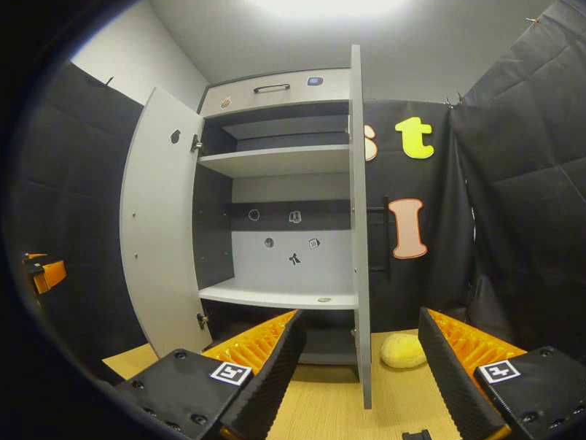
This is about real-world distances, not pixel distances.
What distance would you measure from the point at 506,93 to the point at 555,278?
2.641ft

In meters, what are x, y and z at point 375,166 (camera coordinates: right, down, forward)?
(0.401, -0.303, 1.089)

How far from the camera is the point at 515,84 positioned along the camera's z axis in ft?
1.398

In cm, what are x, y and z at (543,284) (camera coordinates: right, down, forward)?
(73.8, 24.7, 38.4)

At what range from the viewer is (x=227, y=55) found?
4.895ft

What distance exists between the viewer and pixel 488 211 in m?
0.729

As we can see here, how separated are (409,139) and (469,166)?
14.36 inches

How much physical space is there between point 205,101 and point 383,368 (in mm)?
1162

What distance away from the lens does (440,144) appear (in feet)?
3.328

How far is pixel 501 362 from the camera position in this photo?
0.150 feet

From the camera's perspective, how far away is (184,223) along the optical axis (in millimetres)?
623

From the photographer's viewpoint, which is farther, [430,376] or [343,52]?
[343,52]

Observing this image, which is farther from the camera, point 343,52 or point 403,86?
point 343,52

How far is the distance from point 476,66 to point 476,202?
1283mm

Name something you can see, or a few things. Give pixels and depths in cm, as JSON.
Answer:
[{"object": "yellow soft ball", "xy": [402, 350], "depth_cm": 57.9}]

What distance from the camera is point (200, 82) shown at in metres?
1.864

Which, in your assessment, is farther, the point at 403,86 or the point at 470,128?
the point at 403,86

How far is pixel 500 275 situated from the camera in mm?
655
